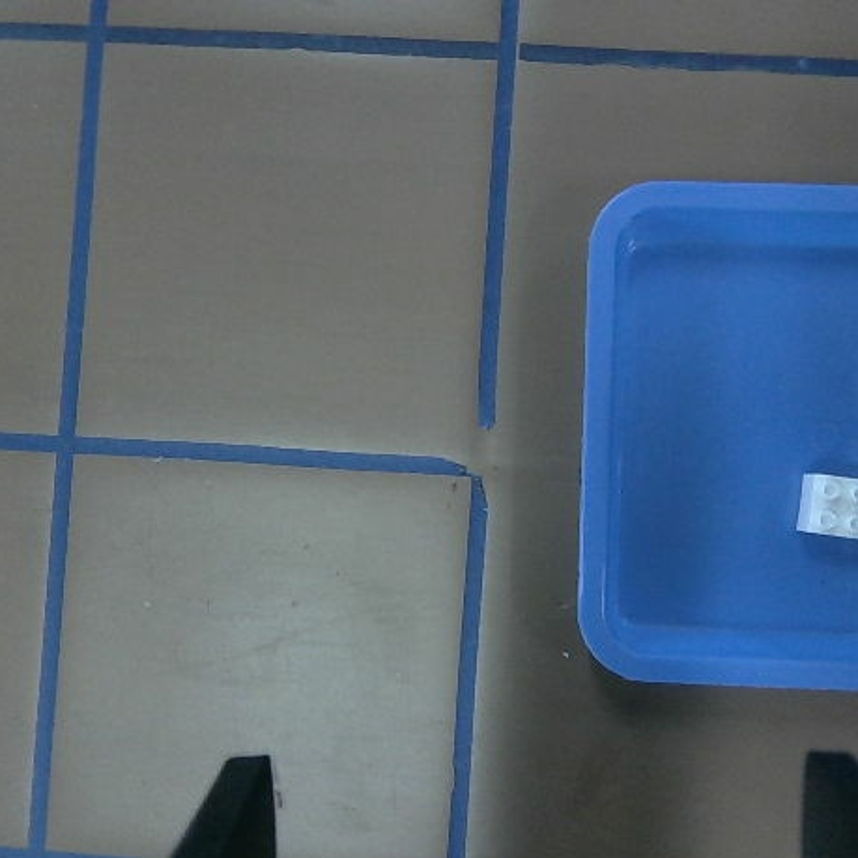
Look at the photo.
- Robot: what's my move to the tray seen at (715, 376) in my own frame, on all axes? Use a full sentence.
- For the jaws to reach the tray, they need to travel 120 mm to the right, 62 mm up and 339 mm forward.
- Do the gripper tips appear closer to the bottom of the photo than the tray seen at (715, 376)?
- Yes.
